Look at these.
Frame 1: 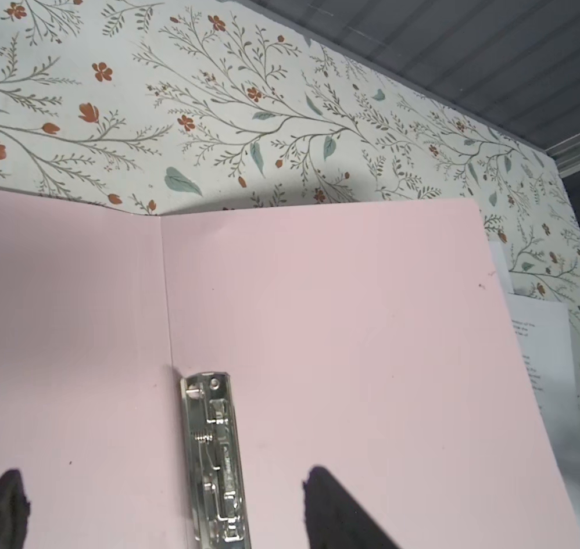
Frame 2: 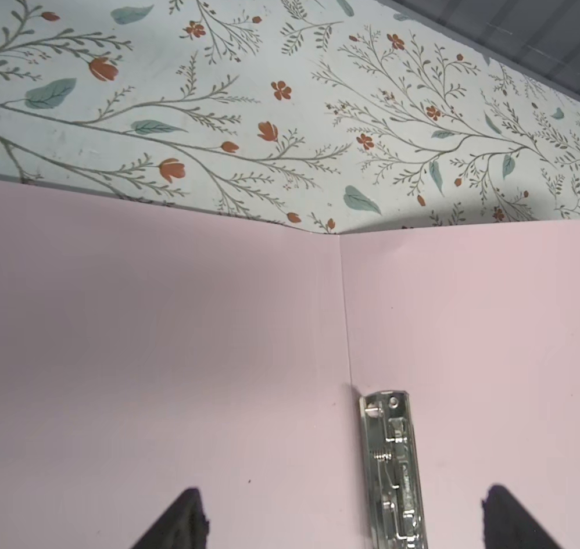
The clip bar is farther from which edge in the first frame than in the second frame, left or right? right
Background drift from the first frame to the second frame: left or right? right
